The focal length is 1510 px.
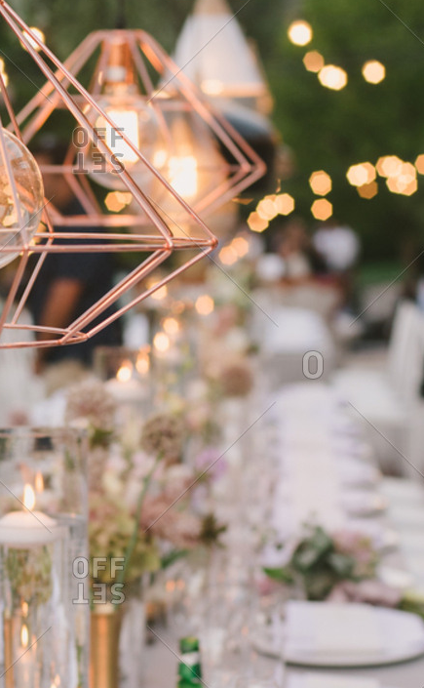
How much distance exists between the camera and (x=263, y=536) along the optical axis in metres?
2.98

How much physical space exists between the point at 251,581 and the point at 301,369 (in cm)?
526

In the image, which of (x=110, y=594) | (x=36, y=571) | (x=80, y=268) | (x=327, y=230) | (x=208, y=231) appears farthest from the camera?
(x=327, y=230)

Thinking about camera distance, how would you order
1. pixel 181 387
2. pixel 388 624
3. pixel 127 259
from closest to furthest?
pixel 388 624, pixel 181 387, pixel 127 259

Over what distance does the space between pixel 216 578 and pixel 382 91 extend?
115 ft

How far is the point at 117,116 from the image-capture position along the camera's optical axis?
226cm

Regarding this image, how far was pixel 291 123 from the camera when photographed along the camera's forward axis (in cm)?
3613

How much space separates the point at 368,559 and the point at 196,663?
44.1 inches

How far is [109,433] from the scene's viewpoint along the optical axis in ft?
8.20

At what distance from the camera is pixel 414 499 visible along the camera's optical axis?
521 cm

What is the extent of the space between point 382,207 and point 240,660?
95.7 feet

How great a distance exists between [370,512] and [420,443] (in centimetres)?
398

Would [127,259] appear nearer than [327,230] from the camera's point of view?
Yes

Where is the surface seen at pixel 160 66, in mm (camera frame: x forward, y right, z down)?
(2220, -76, -398)

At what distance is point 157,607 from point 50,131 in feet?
18.3

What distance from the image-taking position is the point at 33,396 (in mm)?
7049

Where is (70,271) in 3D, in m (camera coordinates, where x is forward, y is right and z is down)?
(5.55, -0.52, -0.26)

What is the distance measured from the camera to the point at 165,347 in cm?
432

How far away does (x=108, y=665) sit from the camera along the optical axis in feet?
7.04

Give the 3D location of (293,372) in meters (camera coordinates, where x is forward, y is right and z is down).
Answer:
(8.11, 0.43, 0.15)

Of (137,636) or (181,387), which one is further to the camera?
(181,387)

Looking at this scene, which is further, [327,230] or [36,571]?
[327,230]

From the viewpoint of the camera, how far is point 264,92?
4985 millimetres
